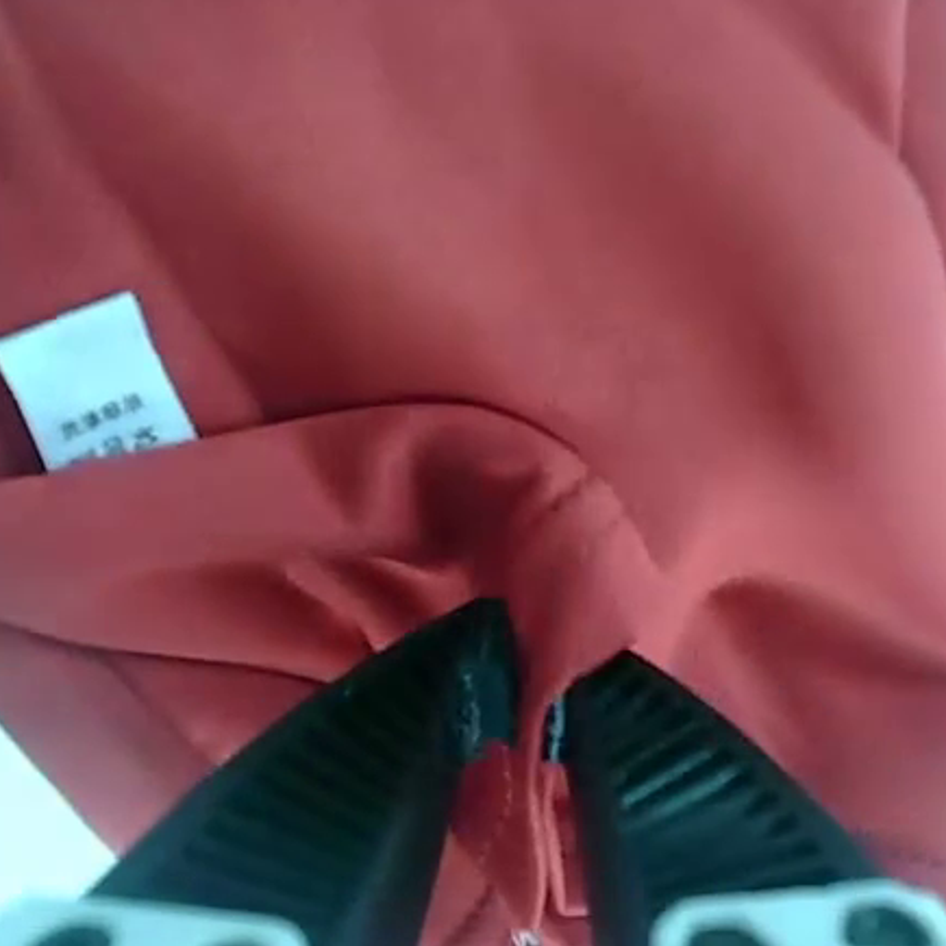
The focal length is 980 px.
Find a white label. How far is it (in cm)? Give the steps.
Pixel: (94, 386)
Edges: (58, 316), (120, 453)
Size in pixels = sqrt((120 - 58)^2 + (453 - 316)^2) = 150 px
Physical size: about 1.9 cm
Depth = focal length * physical size / size in pixels = 980 * 1.9 / 150 = 12.4 cm
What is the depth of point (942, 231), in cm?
12.8
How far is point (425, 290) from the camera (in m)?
0.125
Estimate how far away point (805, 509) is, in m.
0.139
